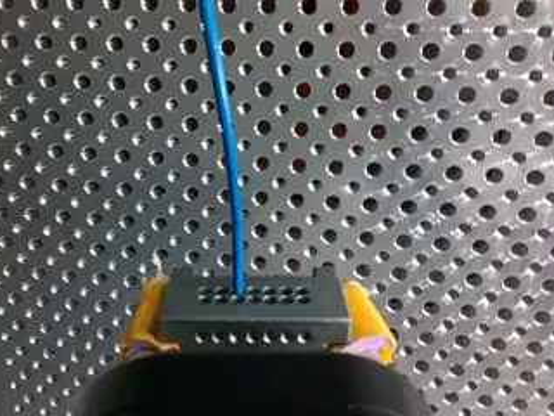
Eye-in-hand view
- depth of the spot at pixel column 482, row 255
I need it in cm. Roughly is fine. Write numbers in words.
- Twenty-nine centimetres.
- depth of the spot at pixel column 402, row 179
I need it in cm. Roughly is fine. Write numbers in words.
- Twenty-eight centimetres.
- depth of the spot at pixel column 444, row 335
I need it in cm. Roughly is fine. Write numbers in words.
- Thirty-one centimetres.
